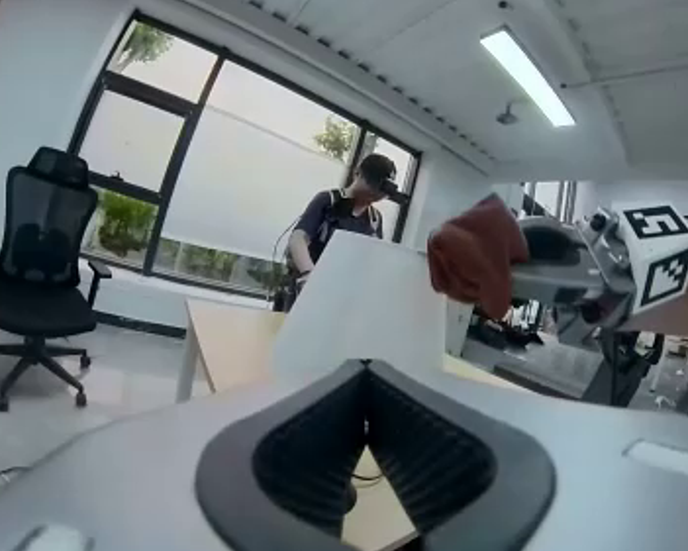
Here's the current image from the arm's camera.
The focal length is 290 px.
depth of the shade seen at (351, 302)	30 cm.
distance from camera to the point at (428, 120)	302 cm.
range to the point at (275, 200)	281 cm.
